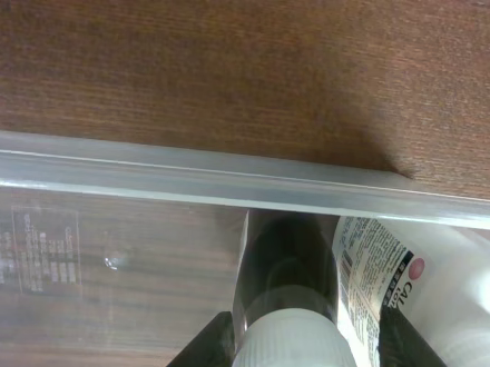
Operator: To get my fingers lined up with the white labelled bottle seen at (447, 291), which way and how far do I move sideways?
Robot: That's 0.040 m to the right.
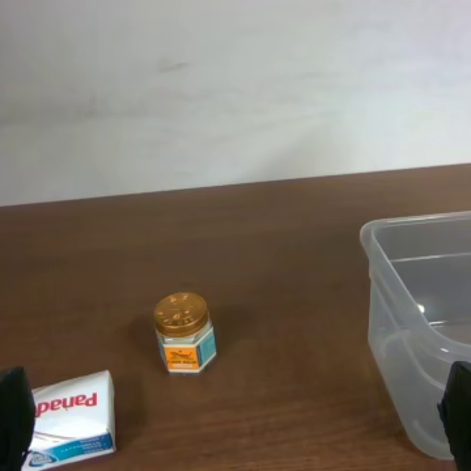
Operator: To get my fingers lined up with the jar seen at (183, 331), which way and how far do I move sideways?
Robot: That's 0.040 m to the left.
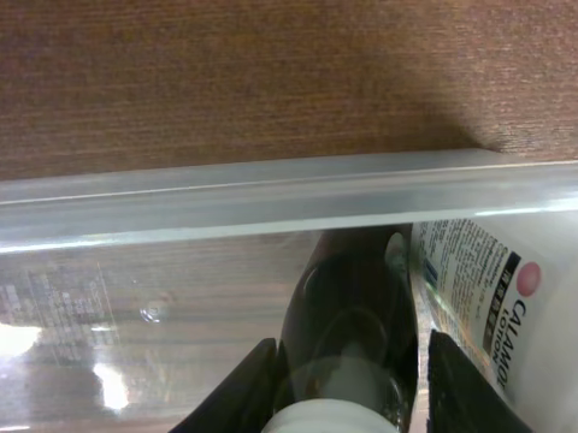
Operator: To get my fingers lined up with the white bottle seen at (571, 325), which way and how far do I move sideways?
Robot: That's 0.038 m to the right.
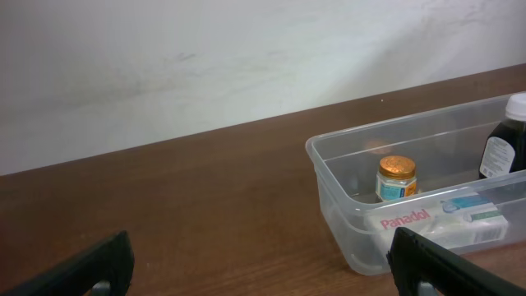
Operator: To get my fingers lined up with the jar seen at (396, 179), which way and how far do I move sideways?
Robot: That's 0.155 m to the right.
